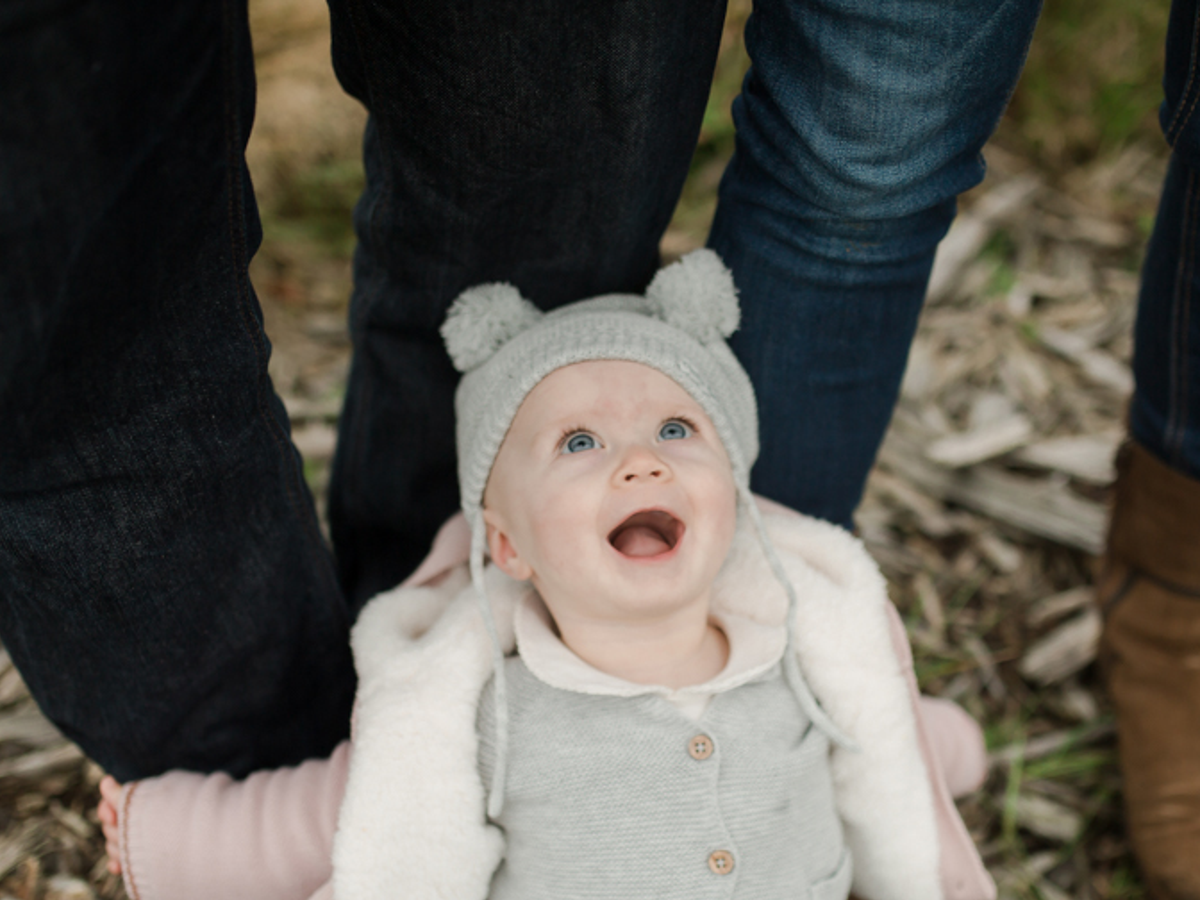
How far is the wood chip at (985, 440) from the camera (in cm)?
118.1
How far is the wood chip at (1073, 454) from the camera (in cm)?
119.3
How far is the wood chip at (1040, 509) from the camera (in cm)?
115.8
